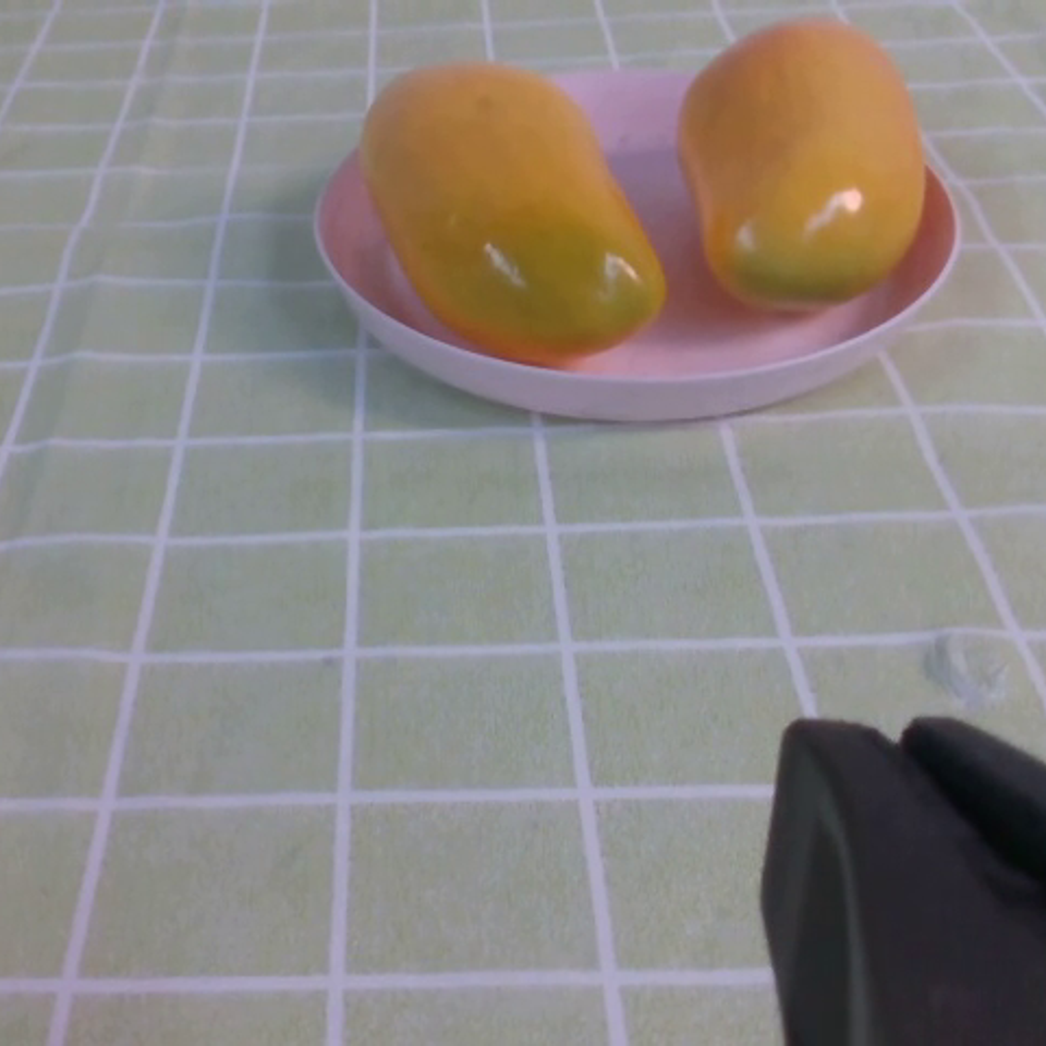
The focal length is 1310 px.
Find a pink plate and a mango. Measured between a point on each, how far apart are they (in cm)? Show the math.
Pink plate: at (718, 358), depth ≈ 36.8 cm
Mango: at (515, 229), depth ≈ 33.6 cm
Gap across the image ≈ 6.6 cm
Depth gap = 36.8 - 33.6 = 3.2 cm
Straight-line distance = sqrt(gap across the image^2 + depth gap^2) = sqrt(6.6^2 + 3.2^2) = 7.3 cm
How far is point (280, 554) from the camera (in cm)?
32.1
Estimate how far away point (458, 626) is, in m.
0.30
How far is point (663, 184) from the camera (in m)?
0.44
